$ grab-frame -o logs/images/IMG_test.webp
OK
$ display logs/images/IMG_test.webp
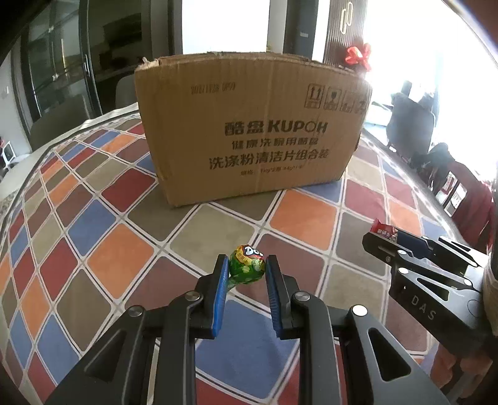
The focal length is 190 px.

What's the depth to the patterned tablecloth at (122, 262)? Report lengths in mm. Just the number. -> 160
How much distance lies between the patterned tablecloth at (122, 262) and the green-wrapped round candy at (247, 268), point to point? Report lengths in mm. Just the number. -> 136
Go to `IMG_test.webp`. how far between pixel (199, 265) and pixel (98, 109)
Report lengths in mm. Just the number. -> 1631
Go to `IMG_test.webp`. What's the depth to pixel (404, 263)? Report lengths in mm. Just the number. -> 95
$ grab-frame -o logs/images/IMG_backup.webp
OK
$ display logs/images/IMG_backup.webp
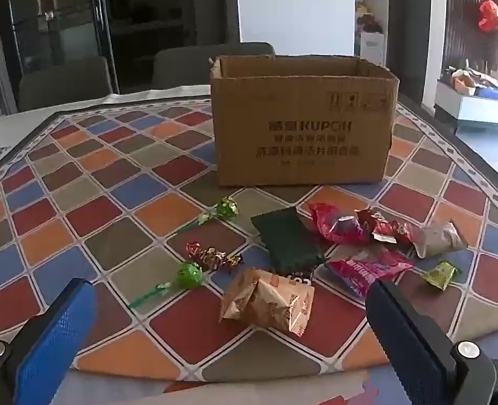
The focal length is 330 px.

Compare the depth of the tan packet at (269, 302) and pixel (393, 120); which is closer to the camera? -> tan packet at (269, 302)
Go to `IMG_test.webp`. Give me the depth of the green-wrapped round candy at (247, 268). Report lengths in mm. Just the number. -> 114
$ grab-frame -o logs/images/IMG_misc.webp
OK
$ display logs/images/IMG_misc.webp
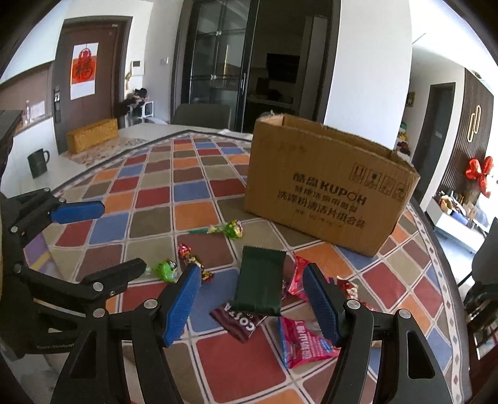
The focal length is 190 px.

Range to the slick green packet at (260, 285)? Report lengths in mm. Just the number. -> 188
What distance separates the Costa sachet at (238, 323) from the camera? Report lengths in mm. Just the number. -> 163
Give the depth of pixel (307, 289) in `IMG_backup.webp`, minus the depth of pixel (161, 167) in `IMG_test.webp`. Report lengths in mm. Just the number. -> 119
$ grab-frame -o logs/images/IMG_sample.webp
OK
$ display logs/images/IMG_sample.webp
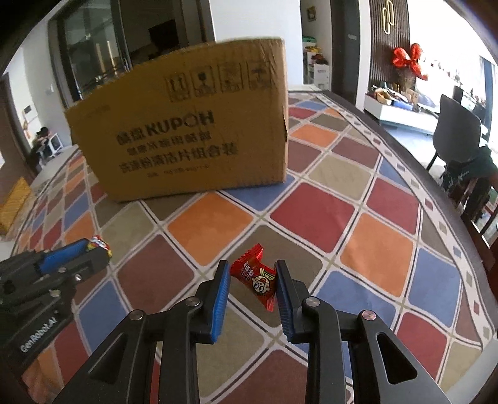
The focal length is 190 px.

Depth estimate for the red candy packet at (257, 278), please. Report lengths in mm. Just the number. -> 105
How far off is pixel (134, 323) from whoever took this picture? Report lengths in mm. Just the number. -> 57
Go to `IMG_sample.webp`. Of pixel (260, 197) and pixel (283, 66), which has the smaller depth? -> pixel (283, 66)
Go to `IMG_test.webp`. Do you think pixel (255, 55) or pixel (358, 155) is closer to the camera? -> pixel (255, 55)
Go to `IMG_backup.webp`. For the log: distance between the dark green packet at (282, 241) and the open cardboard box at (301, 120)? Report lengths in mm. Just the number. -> 149
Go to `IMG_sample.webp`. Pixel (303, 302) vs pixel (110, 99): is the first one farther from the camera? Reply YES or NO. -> NO
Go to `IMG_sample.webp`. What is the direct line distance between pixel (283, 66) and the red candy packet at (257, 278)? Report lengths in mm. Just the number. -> 150
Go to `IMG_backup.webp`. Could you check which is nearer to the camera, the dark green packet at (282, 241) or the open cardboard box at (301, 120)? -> dark green packet
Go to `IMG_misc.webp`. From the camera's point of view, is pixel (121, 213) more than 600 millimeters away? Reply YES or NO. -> NO
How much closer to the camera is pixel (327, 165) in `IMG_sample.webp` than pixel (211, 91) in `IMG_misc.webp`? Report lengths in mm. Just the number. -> 1370
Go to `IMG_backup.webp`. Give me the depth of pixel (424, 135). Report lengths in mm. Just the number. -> 570
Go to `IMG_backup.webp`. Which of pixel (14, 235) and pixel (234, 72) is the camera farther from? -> pixel (234, 72)
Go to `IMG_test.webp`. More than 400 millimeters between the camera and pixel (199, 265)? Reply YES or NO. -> NO
